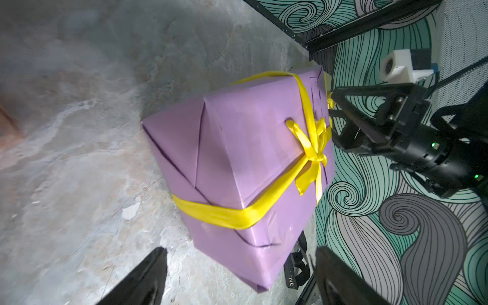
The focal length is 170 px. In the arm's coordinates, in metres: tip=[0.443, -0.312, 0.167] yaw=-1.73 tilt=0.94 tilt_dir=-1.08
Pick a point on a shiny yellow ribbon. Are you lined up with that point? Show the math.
Shiny yellow ribbon: at (238, 219)
Where the gripper would land if lowered vertically: (144, 206)
Error right in the image ≈ 0.027 m
Error up in the image ≈ 0.004 m
Image right, in the arm's axes = (cos(yaw), sin(yaw)) = (cos(-1.73), sin(-1.73)) = (-0.159, -0.987)
Image up, in the arm's axes = (-sin(yaw), cos(yaw)) = (0.987, -0.159)
Move = error right × image right + error up × image up = 0.027 × (-0.159, -0.987) + 0.004 × (0.987, -0.159) = (0.000, -0.027) m
New position = tip + move = (0.443, -0.312) + (0.000, -0.027) = (0.443, -0.339) m
Length of the move = √(0.000² + (-0.027)²) = 0.027 m
Lined up (within 0.02 m)? 0.027 ≥ 0.02, so no
